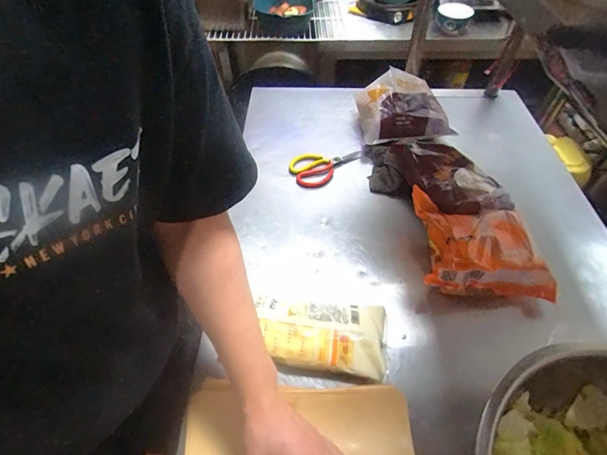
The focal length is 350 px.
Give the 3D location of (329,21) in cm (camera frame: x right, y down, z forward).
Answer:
(11.2, -89.0, 150.1)

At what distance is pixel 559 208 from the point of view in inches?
33.38

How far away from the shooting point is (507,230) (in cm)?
63.3

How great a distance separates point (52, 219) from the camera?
8.41 inches

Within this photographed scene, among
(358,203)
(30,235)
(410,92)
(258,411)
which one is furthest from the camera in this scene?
(410,92)

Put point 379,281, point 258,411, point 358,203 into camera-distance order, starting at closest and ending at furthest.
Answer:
point 258,411 → point 379,281 → point 358,203

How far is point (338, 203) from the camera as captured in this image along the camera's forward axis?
2.581 feet

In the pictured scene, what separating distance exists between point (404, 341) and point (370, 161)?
0.44 meters

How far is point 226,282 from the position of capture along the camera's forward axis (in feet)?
1.40

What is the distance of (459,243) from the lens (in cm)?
59.5

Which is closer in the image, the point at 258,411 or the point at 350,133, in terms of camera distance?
the point at 258,411

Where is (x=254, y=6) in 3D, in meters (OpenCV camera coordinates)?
(-0.200, -0.894, 1.408)

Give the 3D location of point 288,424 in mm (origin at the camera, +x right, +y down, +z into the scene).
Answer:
(-18, 233, 411)

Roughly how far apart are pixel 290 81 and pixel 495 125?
1.05 m

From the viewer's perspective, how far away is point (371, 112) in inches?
34.88

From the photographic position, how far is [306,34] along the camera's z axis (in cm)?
140.6

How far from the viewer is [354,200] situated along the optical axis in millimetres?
790

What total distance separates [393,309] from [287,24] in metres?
1.25

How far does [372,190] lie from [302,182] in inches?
6.53

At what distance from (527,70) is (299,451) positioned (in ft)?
3.77

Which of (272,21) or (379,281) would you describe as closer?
(379,281)

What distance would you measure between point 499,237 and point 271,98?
734 millimetres

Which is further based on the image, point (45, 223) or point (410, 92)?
point (410, 92)
